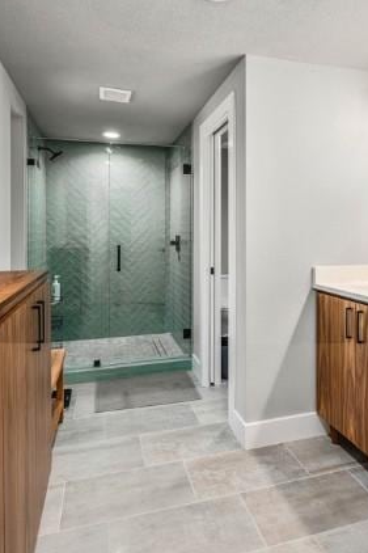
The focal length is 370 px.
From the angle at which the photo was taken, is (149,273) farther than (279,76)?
Yes

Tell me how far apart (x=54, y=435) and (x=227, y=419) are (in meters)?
1.10

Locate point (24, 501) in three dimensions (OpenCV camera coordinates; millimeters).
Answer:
(-516, 718, 1305)

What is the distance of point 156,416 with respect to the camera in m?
2.68

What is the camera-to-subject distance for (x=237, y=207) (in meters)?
2.34

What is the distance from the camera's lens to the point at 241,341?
7.77 feet

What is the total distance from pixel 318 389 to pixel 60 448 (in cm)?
159

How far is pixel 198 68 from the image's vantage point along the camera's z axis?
2.29 m

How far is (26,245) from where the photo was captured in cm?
303

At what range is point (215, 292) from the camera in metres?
3.16

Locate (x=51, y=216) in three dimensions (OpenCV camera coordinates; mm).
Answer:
(-1404, -657, 3967)

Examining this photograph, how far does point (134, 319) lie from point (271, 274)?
242 cm

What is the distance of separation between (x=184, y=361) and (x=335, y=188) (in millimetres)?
2079

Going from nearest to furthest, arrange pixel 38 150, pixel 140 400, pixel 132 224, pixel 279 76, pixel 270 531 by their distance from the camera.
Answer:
pixel 270 531 < pixel 279 76 < pixel 140 400 < pixel 38 150 < pixel 132 224

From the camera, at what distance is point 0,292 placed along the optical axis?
1141 mm

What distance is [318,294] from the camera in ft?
7.56

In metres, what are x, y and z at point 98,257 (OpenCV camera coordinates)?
(-0.95, -0.24, 4.20)

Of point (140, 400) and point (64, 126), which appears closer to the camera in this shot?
point (140, 400)

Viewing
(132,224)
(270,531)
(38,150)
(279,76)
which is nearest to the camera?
(270,531)

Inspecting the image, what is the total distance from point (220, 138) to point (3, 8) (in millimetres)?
1727

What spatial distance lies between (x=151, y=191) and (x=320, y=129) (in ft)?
7.59

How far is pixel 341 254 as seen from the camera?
2.36 meters

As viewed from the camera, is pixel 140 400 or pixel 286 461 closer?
pixel 286 461
